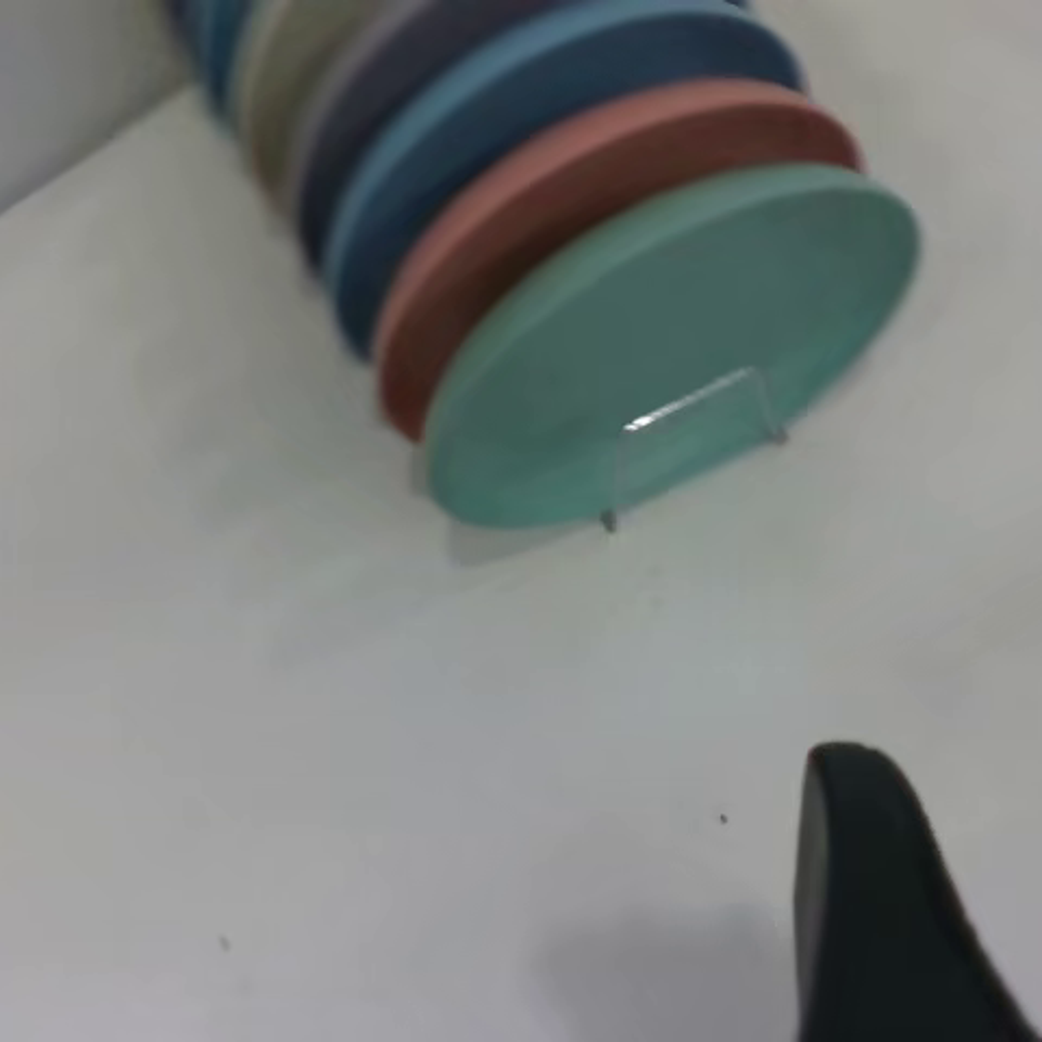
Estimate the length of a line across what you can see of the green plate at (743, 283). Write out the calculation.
True size ≈ 19.6 cm
Edge pixels: (431, 461), (912, 215)
Apparent size = √((912 − 431)² + (461 − 215)²) = 540 px
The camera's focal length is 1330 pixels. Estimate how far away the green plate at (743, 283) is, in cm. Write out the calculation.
Distance from the camera = focal length × true size / apparent size = 1330 × 19.6 / 540 = 48.3 cm
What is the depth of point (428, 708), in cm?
57.9
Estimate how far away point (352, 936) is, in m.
0.559
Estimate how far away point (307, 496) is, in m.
0.609
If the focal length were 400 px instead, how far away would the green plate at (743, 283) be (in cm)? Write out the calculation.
Distance from the camera = focal length × true size / apparent size = 400 × 19.6 / 540 = 14.5 cm
